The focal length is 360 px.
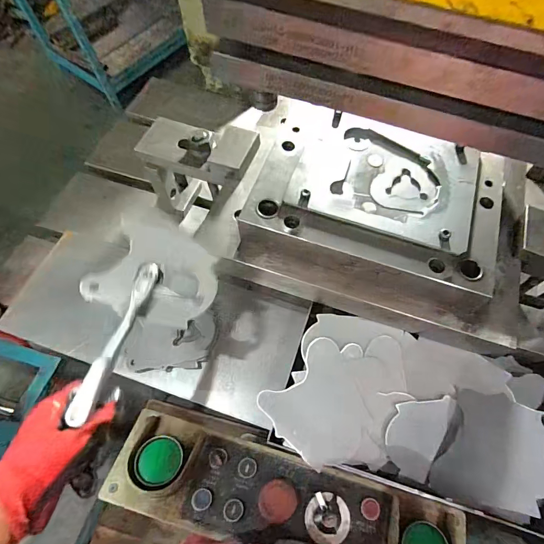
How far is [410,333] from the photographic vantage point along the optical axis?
0.483 metres

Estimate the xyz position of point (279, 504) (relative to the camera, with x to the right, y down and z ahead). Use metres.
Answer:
(0.012, 0.341, 0.503)

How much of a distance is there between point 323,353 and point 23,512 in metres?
0.339

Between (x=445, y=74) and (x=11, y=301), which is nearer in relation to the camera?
(x=445, y=74)

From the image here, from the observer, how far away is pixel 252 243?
484mm

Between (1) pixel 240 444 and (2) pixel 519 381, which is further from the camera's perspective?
(1) pixel 240 444

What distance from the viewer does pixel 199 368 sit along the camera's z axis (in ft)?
1.839

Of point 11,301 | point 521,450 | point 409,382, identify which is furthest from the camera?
point 11,301

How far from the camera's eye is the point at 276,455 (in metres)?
0.577

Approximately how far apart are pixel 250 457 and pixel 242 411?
3.54 inches

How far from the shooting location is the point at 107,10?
78.71 inches

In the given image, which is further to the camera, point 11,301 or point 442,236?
point 11,301

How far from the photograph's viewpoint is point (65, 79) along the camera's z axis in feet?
7.868

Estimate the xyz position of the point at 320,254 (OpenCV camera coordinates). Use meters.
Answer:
(0.065, -0.022, 0.466)

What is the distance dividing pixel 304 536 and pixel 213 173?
0.556 m

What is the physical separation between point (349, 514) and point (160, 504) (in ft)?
0.941

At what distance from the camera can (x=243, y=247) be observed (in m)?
0.488

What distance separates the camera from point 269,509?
49.9cm

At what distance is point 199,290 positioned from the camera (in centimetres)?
42.0

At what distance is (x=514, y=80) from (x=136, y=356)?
1.831 feet

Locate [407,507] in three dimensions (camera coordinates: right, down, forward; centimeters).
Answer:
(22.1, 38.2, 54.2)

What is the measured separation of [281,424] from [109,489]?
0.306 meters

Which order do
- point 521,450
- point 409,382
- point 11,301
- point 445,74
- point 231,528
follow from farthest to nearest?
point 11,301 > point 231,528 > point 409,382 > point 521,450 > point 445,74
